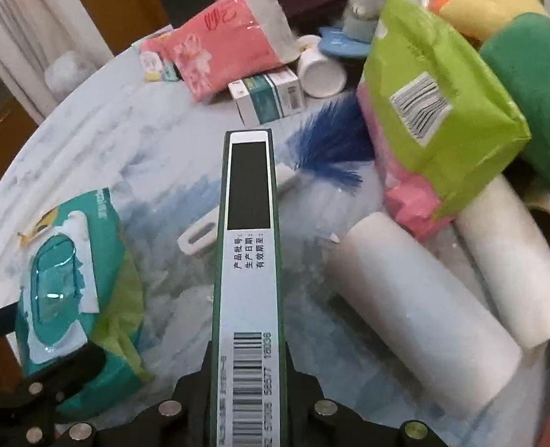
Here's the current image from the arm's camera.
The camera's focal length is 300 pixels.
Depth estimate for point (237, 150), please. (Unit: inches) 4.5 in
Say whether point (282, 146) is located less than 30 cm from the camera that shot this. yes
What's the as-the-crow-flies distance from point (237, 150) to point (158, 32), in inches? 31.2 in
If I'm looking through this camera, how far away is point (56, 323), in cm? 12.4 cm
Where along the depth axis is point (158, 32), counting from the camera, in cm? 65.0 cm
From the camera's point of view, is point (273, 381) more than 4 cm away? yes
